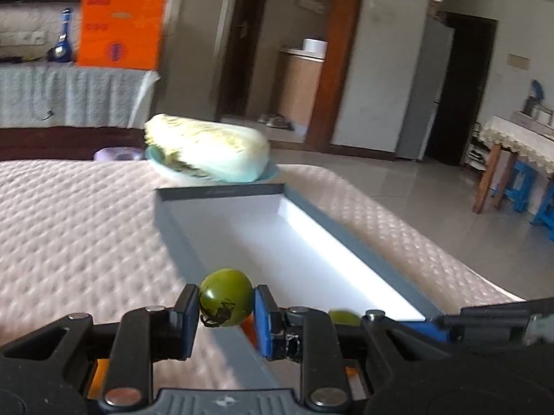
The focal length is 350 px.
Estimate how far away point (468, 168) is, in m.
3.556
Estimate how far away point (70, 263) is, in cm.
30.3
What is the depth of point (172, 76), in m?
2.053
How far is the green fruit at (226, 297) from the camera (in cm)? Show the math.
Actual size ≈ 2.6 cm
Edges: (226, 268), (226, 326)
Size in the image = 326 - 268 = 58 px
Distance = focal length * actual size / size in the image = 350 * 2.6 / 58 = 15.7 cm
